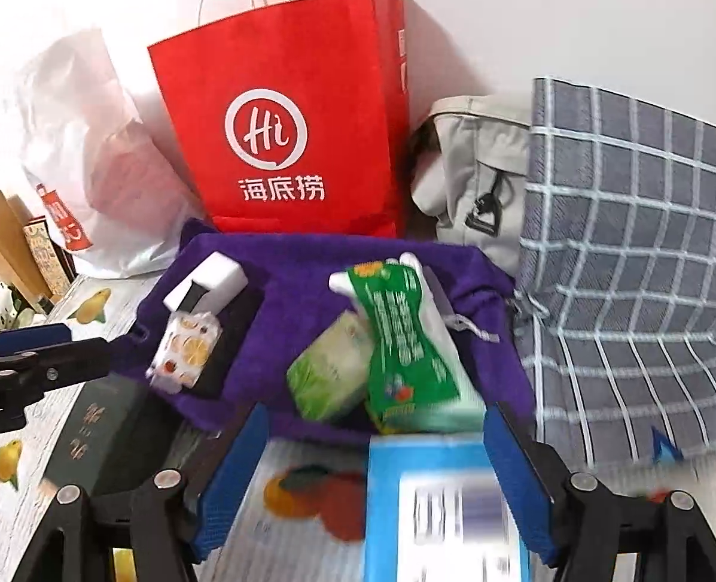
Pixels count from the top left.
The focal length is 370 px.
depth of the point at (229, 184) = 36.9 centimeters
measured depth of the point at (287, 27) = 23.9 centimeters
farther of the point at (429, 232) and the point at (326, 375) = The point at (429, 232)
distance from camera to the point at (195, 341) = 30.7 centimeters
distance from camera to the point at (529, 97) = 25.8 centimeters
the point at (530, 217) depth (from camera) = 24.8 centimeters
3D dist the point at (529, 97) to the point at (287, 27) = 20.9 centimeters
